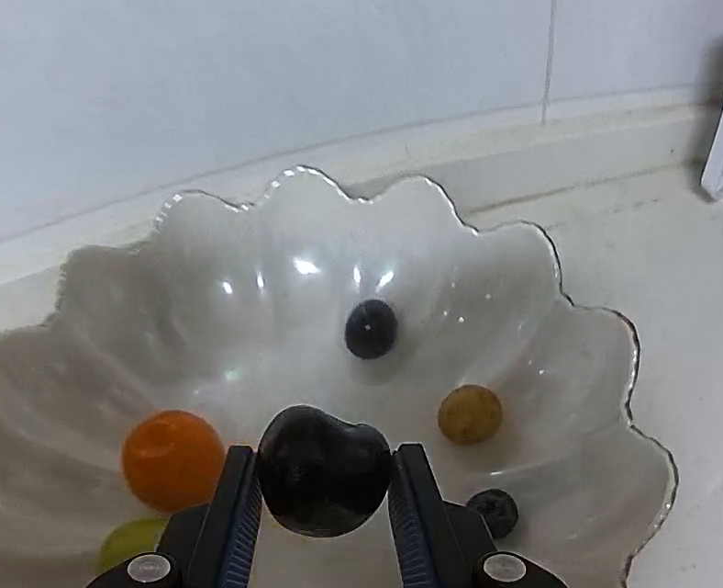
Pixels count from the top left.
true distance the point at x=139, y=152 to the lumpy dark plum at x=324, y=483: 24.1 centimetres
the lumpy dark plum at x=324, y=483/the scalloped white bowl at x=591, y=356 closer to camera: the lumpy dark plum
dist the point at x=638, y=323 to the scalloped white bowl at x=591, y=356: 10.1 centimetres
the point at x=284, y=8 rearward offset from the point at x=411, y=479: 14.9 centimetres
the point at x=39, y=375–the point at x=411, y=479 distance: 20.9 centimetres
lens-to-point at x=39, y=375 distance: 23.7 centimetres
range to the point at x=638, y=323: 29.3 centimetres
